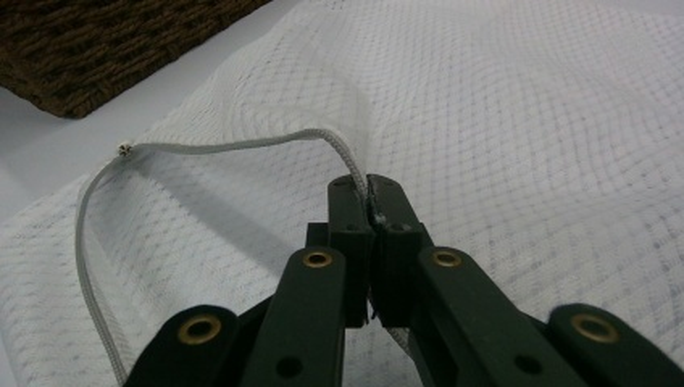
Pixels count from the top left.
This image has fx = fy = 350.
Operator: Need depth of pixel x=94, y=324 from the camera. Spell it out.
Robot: One hundred thirty-six millimetres
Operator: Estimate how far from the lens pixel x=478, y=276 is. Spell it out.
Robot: Sixty-six millimetres
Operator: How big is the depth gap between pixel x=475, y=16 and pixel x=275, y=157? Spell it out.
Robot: Eighty-five millimetres
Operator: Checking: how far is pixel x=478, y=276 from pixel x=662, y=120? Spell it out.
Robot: One hundred eighty-three millimetres
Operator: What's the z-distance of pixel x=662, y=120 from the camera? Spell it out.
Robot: One hundred seventy-six millimetres
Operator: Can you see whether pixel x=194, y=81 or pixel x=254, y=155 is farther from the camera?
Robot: Pixel x=194, y=81
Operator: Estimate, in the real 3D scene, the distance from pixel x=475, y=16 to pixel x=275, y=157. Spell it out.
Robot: One hundred ninety-six millimetres
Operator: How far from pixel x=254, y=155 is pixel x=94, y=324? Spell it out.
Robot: Ninety-eight millimetres
